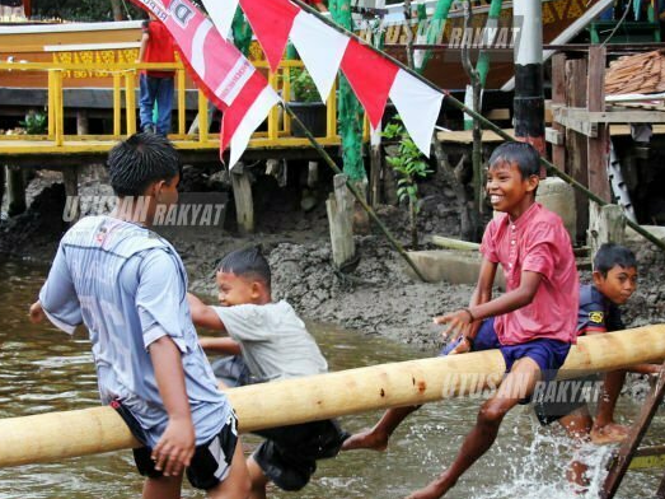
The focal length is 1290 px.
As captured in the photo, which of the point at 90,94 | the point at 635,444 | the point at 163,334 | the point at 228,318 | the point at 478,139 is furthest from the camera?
the point at 90,94

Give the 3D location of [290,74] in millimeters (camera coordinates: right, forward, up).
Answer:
(-529, 16155, 2188)

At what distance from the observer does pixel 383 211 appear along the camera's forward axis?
15089mm

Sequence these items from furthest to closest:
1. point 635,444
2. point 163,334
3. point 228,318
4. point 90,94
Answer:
1. point 90,94
2. point 635,444
3. point 228,318
4. point 163,334

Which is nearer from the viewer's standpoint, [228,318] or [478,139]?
[228,318]

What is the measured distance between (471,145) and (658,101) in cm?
498

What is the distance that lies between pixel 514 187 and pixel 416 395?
1044mm

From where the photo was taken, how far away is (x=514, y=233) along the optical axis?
5.59 metres

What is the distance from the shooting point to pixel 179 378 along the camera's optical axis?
403 centimetres

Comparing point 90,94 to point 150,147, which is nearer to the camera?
point 150,147

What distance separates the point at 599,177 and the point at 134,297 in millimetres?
7850

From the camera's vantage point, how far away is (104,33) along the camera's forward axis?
18780 millimetres

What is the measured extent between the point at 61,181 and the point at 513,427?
13.6 m

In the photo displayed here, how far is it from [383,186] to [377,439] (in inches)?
382

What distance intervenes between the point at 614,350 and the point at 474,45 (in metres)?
11.7

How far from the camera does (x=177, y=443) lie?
402 centimetres

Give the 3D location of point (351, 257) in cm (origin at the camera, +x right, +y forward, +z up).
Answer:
(19, 1330, -9)

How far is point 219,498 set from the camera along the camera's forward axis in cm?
438

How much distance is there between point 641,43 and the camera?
15.5 meters

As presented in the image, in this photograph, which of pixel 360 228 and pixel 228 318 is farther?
pixel 360 228

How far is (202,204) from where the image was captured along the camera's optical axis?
16.9 meters

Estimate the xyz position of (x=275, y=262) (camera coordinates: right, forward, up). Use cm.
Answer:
(-62, 1392, -14)

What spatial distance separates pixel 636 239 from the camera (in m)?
11.3
